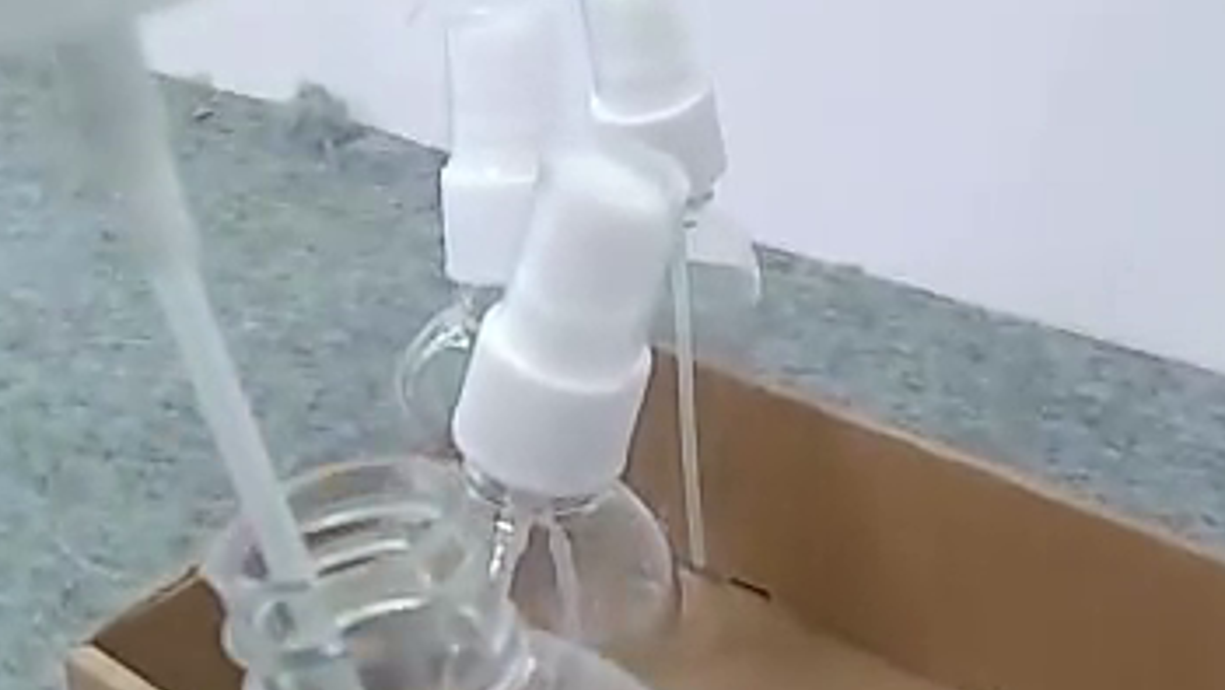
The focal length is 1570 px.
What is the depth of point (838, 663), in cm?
33.2
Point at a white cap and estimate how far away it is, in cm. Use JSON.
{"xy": [558, 366], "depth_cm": 19.5}
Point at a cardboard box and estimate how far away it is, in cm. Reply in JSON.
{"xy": [1055, 688], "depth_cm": 30.4}
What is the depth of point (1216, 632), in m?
0.276
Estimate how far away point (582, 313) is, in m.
0.192
